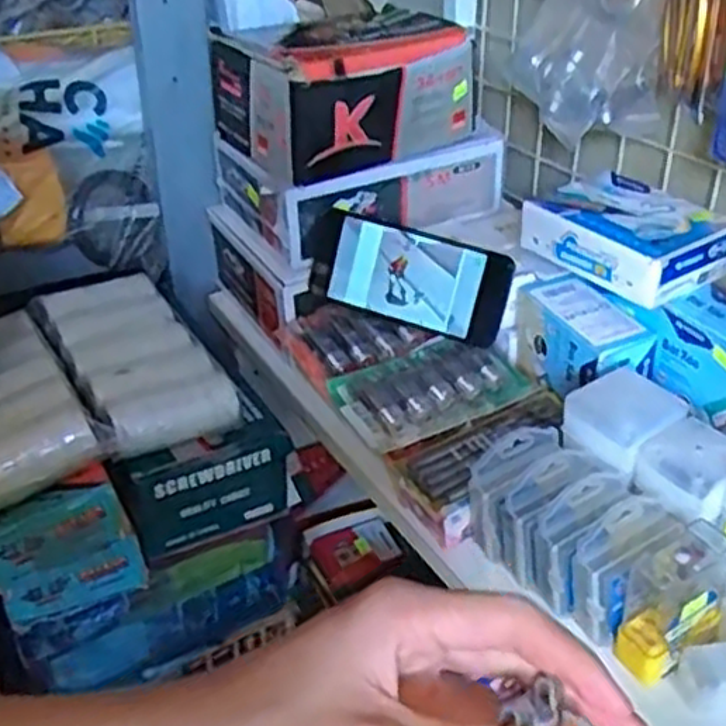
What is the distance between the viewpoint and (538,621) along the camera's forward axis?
11.27 inches

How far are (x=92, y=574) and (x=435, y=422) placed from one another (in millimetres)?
259

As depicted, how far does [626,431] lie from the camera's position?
56.5 centimetres

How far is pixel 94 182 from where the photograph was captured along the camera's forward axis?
0.823 meters

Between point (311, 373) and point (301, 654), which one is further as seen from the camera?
point (311, 373)

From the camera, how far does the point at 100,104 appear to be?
81.2cm

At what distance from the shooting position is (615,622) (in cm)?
51.5

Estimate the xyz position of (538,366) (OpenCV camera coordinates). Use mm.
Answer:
(142, 3, 711)

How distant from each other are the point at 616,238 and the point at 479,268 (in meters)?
0.107

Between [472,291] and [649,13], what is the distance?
9.47 inches

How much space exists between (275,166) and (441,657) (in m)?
0.488

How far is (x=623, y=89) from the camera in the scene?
65.3 centimetres

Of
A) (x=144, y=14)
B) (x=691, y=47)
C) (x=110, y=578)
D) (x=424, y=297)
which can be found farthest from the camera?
(x=144, y=14)

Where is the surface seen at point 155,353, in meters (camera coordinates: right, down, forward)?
(-0.157, -0.007, 0.686)

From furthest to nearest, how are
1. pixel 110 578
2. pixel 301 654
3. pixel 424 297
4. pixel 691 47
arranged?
1. pixel 424 297
2. pixel 110 578
3. pixel 691 47
4. pixel 301 654

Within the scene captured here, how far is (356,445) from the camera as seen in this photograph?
0.905 meters

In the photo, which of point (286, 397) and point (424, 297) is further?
point (286, 397)

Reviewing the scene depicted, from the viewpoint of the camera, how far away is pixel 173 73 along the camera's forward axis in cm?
80.3

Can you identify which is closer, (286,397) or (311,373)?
(311,373)

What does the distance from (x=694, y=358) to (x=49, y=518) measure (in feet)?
1.512

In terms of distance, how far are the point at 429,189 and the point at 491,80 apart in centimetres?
21.3

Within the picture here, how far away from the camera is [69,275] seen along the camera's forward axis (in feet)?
2.787

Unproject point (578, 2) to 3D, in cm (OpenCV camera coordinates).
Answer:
(16.5, -27.5, 66.0)
